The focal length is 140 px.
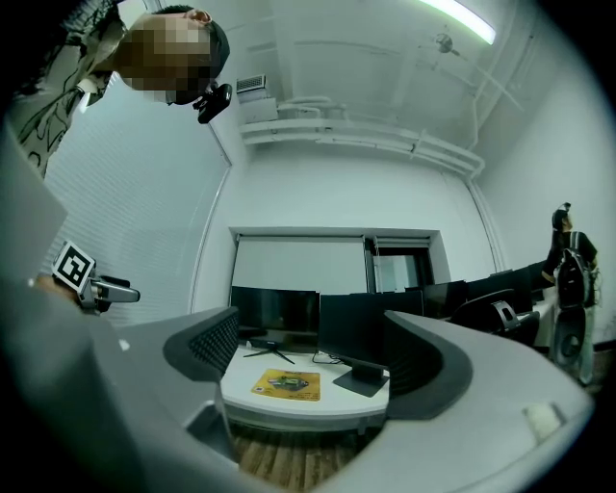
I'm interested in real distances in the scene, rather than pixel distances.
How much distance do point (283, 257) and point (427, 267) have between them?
63.10 inches

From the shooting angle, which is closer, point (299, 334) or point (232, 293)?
point (299, 334)

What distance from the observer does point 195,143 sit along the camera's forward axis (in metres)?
0.776

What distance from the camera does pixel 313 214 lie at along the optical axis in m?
1.320

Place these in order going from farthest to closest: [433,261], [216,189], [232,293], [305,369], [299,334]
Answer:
[433,261] > [216,189] > [232,293] > [299,334] > [305,369]

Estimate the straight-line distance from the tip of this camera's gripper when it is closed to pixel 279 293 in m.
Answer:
0.859

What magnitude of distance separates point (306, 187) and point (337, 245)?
67.3cm

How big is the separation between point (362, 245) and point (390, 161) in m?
1.254

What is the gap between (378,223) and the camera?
1267 mm

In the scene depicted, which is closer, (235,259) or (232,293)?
(232,293)

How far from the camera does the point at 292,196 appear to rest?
55.37 inches

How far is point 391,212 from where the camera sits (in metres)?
1.316

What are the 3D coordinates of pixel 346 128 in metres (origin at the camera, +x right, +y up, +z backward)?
(0.434, 1.291, -1.355)

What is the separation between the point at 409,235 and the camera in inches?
52.99

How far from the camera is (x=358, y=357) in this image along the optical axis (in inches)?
20.66

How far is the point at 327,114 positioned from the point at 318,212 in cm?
125.9

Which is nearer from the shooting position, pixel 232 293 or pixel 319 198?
pixel 232 293

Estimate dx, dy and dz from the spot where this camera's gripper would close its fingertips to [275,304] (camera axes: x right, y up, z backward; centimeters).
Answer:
(-20.2, -34.1, -77.5)

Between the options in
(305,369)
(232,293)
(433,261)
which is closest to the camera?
(305,369)

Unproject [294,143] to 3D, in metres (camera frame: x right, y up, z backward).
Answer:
(-0.196, 1.369, -1.768)

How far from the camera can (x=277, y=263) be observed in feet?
4.311

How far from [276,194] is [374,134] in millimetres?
1332

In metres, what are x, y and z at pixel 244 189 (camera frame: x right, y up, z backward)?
(-0.700, 0.600, -1.478)

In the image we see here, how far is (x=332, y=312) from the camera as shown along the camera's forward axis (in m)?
0.720

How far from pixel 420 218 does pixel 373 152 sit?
107.3cm

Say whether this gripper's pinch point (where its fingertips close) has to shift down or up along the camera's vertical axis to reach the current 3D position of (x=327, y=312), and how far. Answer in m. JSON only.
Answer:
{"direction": "down", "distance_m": 0.323}

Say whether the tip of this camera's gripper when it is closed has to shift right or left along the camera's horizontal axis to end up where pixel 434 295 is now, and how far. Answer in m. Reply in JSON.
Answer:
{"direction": "right", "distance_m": 0.896}
